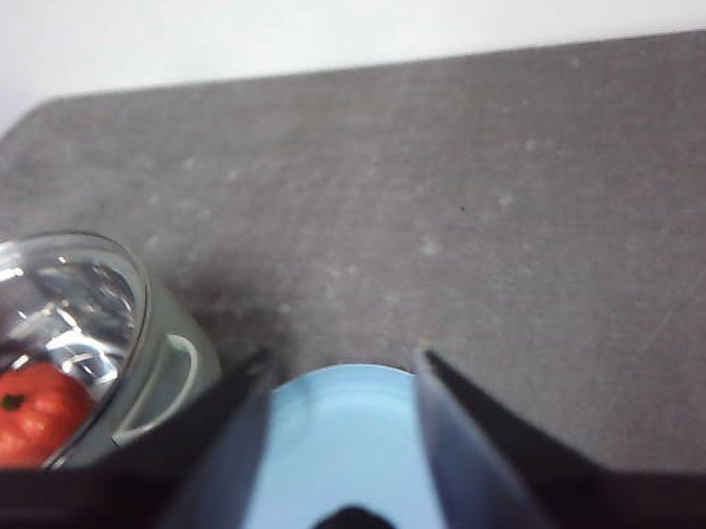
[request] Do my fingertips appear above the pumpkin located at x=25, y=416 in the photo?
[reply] yes
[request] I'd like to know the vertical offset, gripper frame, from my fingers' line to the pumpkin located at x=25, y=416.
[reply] 6.4 in down
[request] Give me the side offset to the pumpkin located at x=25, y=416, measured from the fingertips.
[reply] 8.2 in to the left
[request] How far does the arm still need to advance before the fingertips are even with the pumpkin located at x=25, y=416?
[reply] approximately 7.6 in
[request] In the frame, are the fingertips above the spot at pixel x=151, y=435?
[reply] yes
